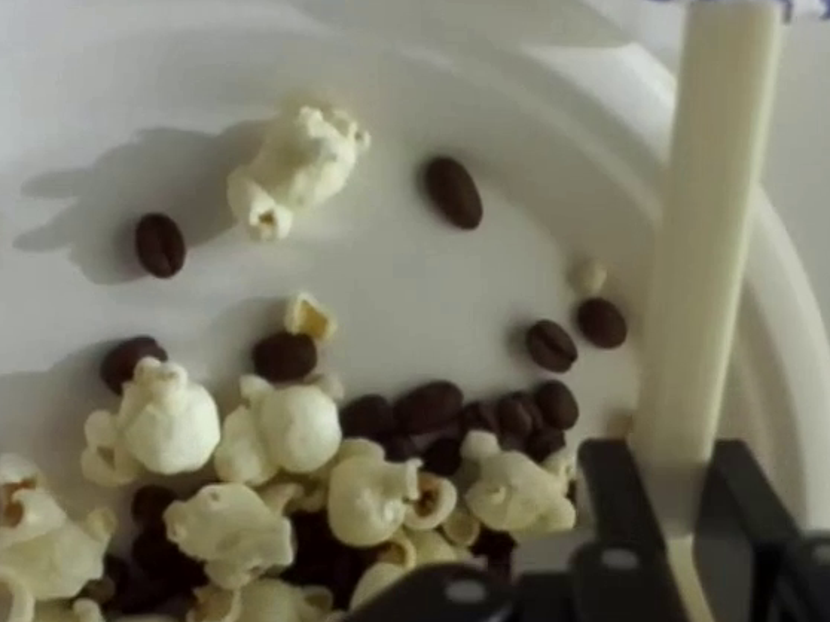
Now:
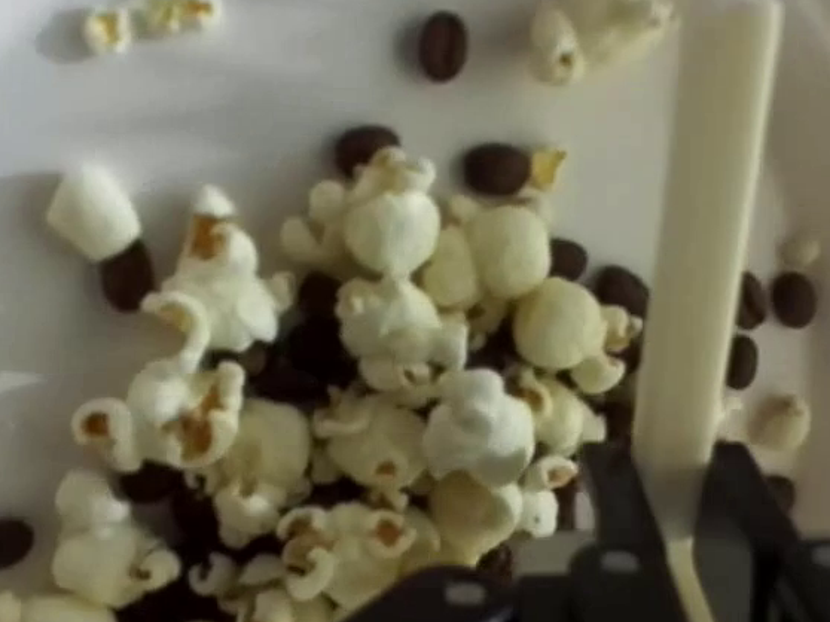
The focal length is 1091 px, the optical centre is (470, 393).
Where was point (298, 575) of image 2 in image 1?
out of view
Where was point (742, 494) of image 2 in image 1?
on the gripper
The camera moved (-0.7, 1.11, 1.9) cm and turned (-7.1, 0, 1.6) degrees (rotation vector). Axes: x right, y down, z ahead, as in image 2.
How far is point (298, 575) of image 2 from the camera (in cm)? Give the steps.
Same point in image 1: out of view, so can't triangulate
Depth: about 16.5 cm
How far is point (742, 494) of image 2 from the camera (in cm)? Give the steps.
Same point in image 1: it moves with the camera, so can't triangulate
Depth: about 15.0 cm
